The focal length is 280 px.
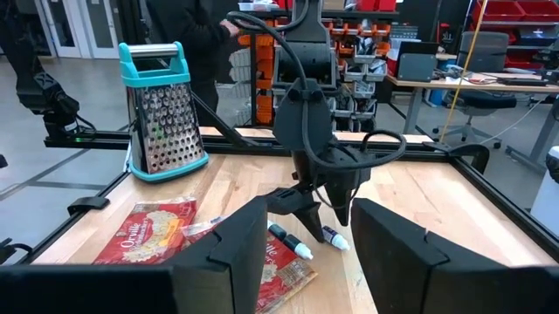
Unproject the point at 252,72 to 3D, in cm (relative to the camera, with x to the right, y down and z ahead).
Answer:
(-27.9, -87.5, 281.9)

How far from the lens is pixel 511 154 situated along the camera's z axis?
9.160 feet

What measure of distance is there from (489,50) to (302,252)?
3292mm

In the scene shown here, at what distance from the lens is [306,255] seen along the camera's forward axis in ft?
1.259

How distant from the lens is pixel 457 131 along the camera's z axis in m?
3.071

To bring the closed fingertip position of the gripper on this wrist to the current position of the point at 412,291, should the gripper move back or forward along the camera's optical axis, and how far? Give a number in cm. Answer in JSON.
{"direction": "back", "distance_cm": 4.4}

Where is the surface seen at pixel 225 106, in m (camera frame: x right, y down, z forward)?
(-0.695, -0.673, 3.561)

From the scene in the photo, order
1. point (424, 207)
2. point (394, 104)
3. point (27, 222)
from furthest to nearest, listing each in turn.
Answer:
point (394, 104)
point (27, 222)
point (424, 207)

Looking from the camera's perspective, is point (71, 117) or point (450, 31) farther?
point (450, 31)

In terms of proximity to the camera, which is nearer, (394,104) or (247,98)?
(247,98)

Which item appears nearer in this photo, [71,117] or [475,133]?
[71,117]

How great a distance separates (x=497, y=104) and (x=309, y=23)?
118.75 inches

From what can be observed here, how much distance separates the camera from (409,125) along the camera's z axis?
265.7cm

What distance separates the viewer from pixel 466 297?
4.8 cm

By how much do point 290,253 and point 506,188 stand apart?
8.363ft

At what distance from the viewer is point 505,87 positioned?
6.862ft

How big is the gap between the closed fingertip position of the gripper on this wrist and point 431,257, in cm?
5.4

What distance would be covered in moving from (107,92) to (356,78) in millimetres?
3518

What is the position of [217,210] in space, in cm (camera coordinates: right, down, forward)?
(-11.1, 8.9, 49.1)

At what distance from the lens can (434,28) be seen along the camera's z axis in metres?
4.185

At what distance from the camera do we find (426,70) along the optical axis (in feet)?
6.851

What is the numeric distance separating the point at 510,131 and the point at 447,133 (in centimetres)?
92.7

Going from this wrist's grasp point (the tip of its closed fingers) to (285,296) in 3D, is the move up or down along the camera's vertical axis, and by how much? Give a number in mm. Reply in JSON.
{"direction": "down", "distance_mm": 141}

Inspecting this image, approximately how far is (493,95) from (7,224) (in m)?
3.949

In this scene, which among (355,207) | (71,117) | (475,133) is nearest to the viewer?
(355,207)

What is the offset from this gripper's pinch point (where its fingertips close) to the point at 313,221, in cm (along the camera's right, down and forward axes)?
(3.4, 6.5, 27.5)

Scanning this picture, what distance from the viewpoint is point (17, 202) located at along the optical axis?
1.958 metres
